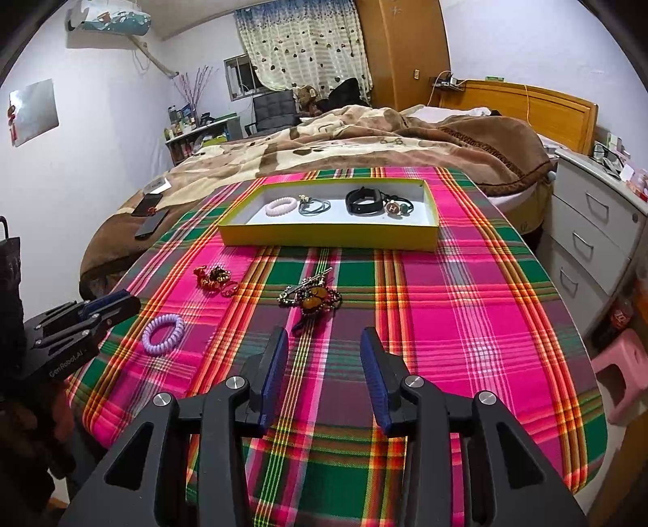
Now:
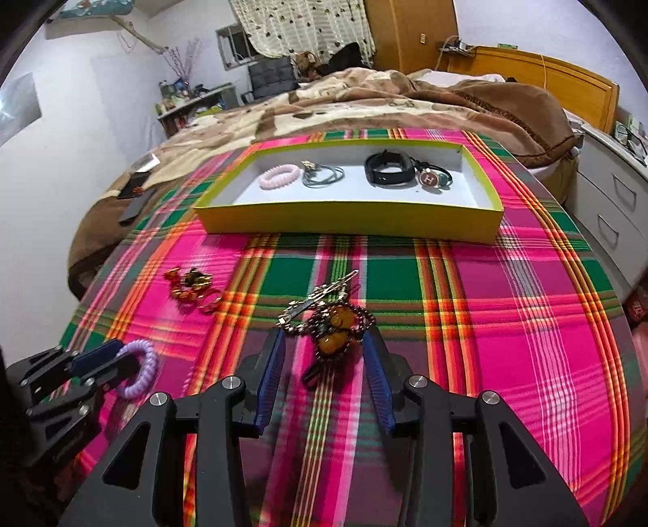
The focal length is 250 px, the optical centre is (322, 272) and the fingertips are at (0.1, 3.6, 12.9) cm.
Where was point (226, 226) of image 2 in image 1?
[240, 240]
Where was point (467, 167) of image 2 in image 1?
[426, 198]
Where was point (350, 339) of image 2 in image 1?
[323, 304]
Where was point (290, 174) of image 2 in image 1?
[289, 205]
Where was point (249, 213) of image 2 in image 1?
[258, 231]
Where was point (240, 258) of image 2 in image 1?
[252, 262]
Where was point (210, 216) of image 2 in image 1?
[228, 232]
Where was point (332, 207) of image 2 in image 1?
[319, 227]
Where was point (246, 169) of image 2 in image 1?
[255, 199]
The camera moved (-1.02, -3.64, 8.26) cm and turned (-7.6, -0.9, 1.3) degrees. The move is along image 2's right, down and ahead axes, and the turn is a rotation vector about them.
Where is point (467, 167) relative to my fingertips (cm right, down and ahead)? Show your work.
In image 1: (426, 198)
Lens distortion: too large to triangulate
Depth by eye ≈ 23.0 cm
Right of the camera ≈ 16.5 cm
Down from the camera ≈ -11.9 cm
From the fingertips = (right, down, depth) - fingertips = (16.5, -11.9, 23.0) - (0.1, 3.6, 12.9) = (16.4, -15.5, 10.1) cm
Is that point where the fingertips would close? no
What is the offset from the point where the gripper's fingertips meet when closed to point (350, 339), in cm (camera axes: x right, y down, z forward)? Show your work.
In image 1: (323, 304)
Lens distortion: small
Corrected for the turn = (323, 304) rotated by (7.6, 0.9, -1.3) degrees = (327, 271)
Disparity in y = 271 - 339 = -68 px
Pixels from centre = 271 - 272 = -1 px
Depth = (focal length × move down - pixels from centre × move ahead) / disparity = (250 × (-3.64) - (-1) × 8.26) / (-68) = (-910 - (-8.26)) / (-68) = -901.74 / (-68) = 13.3 cm
Right of the camera ≈ 1.6 cm
Down from the camera ≈ 3.7 cm
From the fingertips = (right, down, depth) - fingertips = (1.6, 3.7, 13.3) - (0.1, 3.6, 12.9) = (1.5, 0.1, 0.4) cm
Is that point where the fingertips would close? yes
